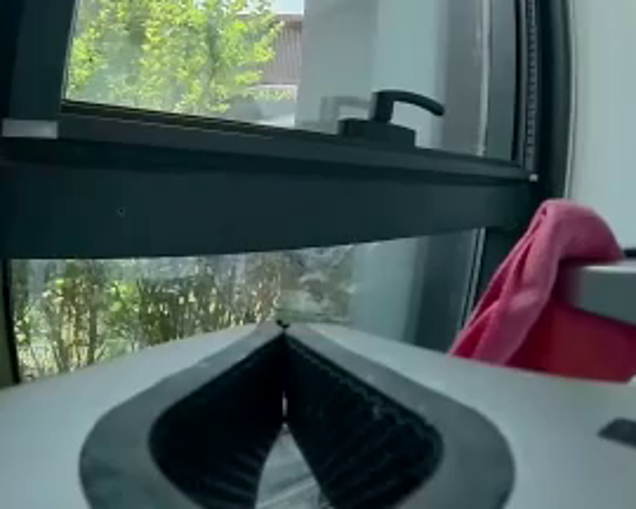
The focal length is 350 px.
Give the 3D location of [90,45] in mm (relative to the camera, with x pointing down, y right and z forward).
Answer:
(-160, -185, 217)

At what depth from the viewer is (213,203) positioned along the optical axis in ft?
0.81

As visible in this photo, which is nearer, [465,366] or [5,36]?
[465,366]

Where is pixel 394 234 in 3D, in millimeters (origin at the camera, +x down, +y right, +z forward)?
(-20, 82, 384)

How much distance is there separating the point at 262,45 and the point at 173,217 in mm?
207

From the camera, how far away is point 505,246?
2.124 ft

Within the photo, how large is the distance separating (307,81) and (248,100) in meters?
0.08

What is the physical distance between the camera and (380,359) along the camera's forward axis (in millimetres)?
90

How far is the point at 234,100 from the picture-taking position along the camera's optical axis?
0.31 meters

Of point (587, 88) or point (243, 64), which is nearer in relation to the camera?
point (243, 64)

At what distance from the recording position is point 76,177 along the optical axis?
7.25 inches

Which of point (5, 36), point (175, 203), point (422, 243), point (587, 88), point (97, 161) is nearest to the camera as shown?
point (5, 36)

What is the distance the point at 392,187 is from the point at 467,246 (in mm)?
414

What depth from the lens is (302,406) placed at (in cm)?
10.4

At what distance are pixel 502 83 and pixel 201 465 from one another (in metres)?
0.67

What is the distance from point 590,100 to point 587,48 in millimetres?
92

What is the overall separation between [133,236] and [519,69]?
0.64 metres

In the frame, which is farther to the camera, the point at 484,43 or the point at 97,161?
the point at 484,43

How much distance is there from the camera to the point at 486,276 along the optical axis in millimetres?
687

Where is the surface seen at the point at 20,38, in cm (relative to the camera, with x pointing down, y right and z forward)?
(-10.9, -16.5, 13.0)

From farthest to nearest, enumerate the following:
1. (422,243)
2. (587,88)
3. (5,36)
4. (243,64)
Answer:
1. (422,243)
2. (587,88)
3. (243,64)
4. (5,36)

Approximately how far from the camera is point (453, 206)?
443 millimetres

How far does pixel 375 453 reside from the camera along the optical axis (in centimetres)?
8.0
